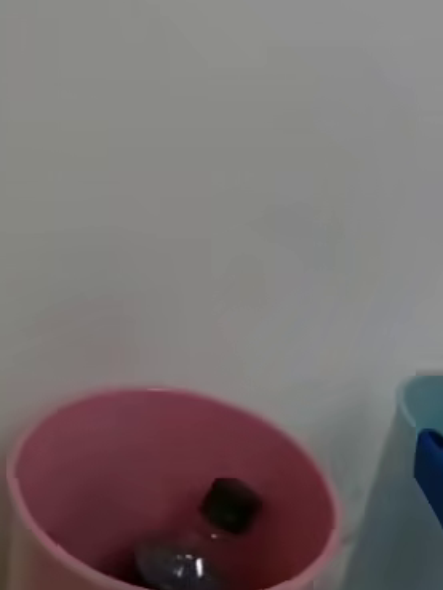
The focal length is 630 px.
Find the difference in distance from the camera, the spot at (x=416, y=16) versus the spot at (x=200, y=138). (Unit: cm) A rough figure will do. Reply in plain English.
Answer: 6cm more distance.
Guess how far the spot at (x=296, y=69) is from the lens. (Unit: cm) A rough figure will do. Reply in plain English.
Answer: 38cm, roughly.
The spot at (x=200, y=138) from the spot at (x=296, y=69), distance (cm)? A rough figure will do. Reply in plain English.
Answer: Around 8cm, point to point.
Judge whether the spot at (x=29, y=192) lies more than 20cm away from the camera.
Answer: Yes.
